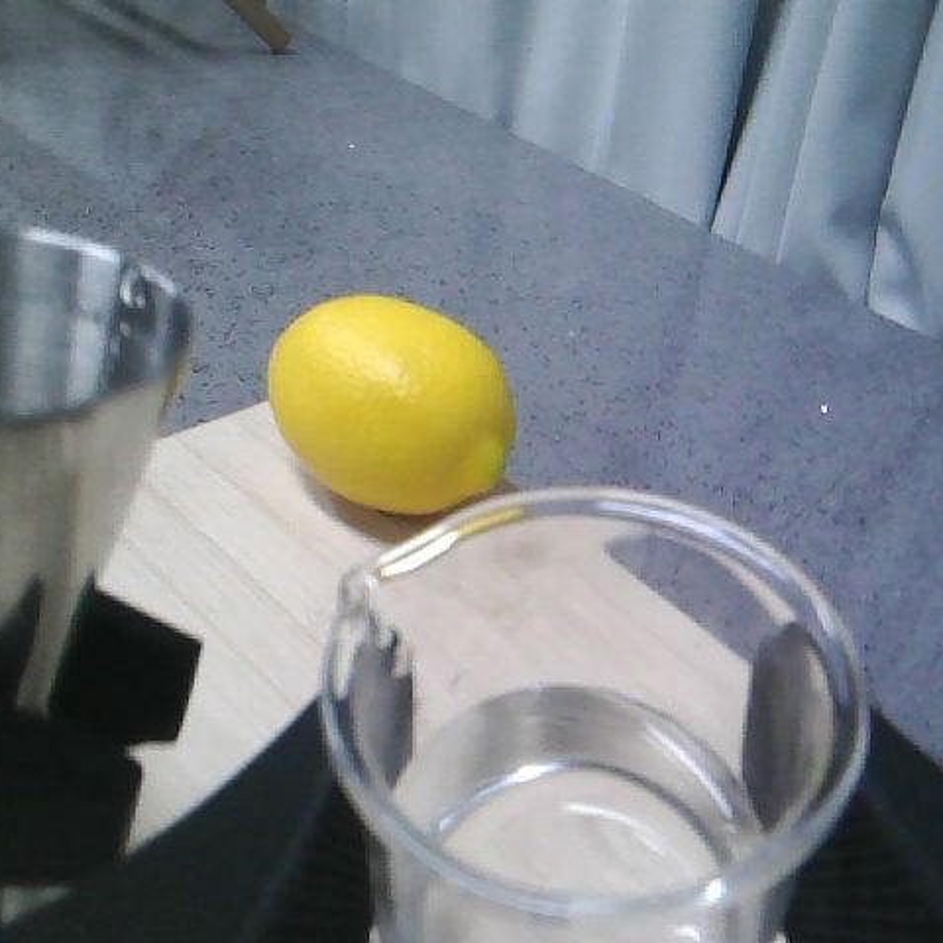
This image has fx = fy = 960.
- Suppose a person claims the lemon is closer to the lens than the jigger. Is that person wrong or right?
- Wrong
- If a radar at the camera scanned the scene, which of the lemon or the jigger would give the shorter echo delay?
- The jigger
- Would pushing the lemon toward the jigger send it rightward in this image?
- No
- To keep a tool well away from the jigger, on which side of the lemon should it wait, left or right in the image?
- Right
